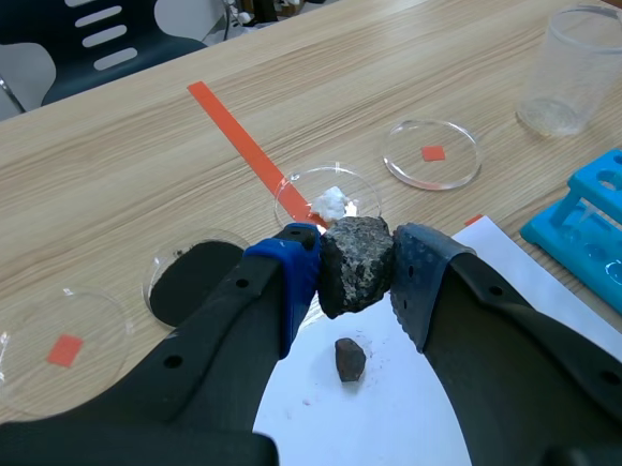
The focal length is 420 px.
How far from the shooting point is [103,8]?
91.6 centimetres

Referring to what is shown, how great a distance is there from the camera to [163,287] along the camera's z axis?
0.315 meters

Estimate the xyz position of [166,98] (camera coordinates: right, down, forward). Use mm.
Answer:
(-157, -148, 460)

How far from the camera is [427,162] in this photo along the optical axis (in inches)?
15.39

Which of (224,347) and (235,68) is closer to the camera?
(224,347)

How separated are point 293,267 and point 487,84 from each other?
43.5 cm

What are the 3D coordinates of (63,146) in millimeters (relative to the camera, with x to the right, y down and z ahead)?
(-246, -87, 416)

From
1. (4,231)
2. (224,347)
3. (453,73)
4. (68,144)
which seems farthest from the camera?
(453,73)

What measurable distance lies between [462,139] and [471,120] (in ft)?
0.109

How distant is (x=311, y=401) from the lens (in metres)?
0.265

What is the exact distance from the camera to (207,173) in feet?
1.280

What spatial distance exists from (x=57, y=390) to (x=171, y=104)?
0.303 m

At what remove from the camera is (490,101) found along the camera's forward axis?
0.445 meters

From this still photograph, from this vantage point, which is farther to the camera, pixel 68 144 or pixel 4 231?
pixel 68 144

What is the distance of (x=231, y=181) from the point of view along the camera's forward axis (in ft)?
1.257

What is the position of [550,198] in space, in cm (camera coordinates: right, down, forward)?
(20.6, -3.0, 36.2)

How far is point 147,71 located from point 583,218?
0.469 meters

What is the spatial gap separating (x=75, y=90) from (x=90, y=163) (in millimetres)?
693

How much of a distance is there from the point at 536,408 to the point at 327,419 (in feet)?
0.655

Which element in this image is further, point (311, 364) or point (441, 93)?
point (441, 93)

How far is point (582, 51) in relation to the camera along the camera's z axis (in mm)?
340

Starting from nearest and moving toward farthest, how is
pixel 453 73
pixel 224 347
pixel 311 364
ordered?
pixel 224 347
pixel 311 364
pixel 453 73

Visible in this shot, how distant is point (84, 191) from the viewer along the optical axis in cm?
37.9
